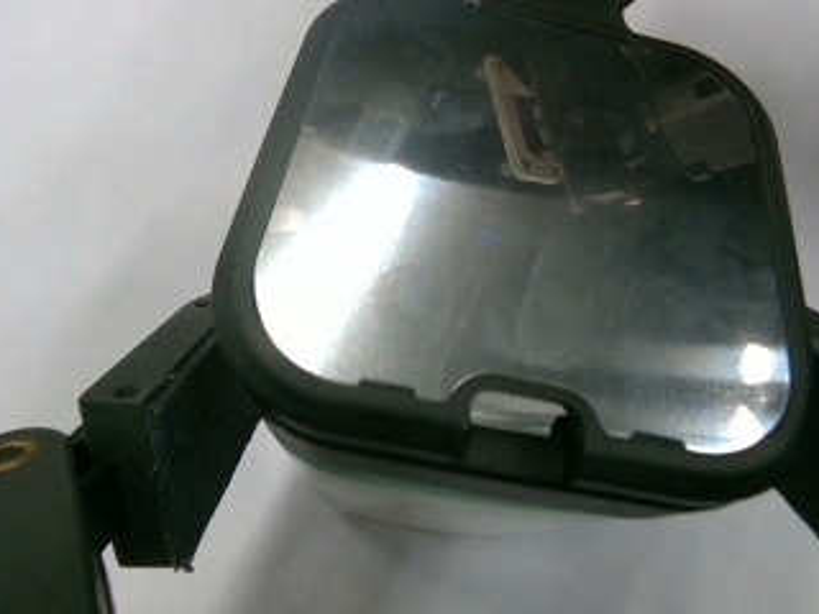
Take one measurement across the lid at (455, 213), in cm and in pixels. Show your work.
Physical size: about 7.6 cm
Edges: (250, 189), (789, 254)
Size in the image = sqrt((789 - 250)^2 + (254 - 189)^2) = 543 px
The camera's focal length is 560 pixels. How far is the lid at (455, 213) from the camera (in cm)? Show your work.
Depth = focal length * physical size / size in the image = 560 * 7.6 / 543 = 7.8 cm
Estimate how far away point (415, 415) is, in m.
0.063
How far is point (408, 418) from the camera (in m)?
0.063
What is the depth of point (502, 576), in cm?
13.3
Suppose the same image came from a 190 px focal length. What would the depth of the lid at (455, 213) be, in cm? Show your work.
Depth = focal length * physical size / size in the image = 190 * 7.6 / 543 = 2.7 cm
